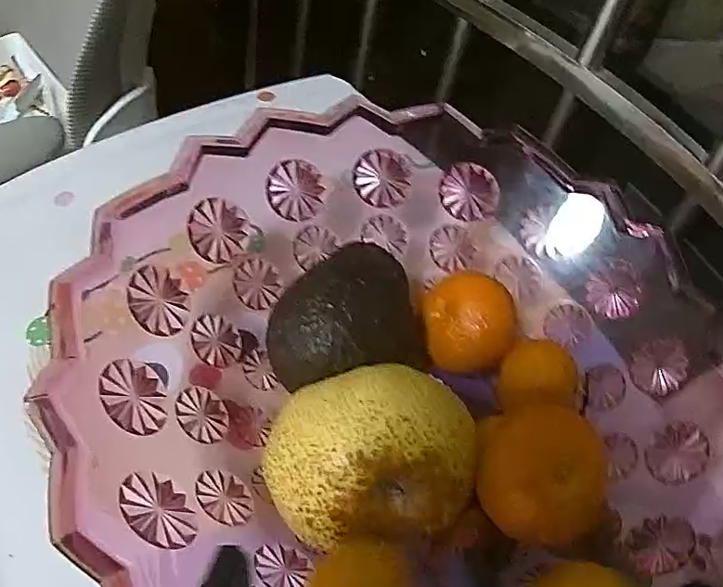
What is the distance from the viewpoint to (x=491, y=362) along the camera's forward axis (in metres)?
0.232

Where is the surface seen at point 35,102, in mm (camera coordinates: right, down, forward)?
(-349, -231, 537)

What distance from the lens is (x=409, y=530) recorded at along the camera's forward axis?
0.169 m

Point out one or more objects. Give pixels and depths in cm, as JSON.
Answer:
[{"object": "yellow pear", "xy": [363, 447], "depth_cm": 15.9}, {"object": "big pink scalloped tray", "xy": [122, 309], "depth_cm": 19.6}, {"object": "dark avocado", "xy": [339, 312], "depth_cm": 20.6}]

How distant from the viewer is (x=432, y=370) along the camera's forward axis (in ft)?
0.789

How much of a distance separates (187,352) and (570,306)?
176 mm

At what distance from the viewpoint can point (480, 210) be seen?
0.911 feet

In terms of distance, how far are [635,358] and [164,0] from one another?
2.333ft

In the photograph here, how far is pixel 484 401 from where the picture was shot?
233 mm

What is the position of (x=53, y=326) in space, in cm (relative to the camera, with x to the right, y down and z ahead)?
(-10.1, 0.7, 16.9)

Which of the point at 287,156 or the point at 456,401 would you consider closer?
the point at 456,401

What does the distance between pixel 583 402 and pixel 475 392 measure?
0.176 ft

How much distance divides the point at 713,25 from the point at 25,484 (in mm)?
460

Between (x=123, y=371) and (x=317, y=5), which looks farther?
(x=317, y=5)

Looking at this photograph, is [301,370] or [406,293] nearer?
[301,370]

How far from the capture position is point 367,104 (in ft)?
0.868

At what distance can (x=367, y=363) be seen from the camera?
7.91 inches

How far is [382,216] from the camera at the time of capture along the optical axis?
0.275 meters
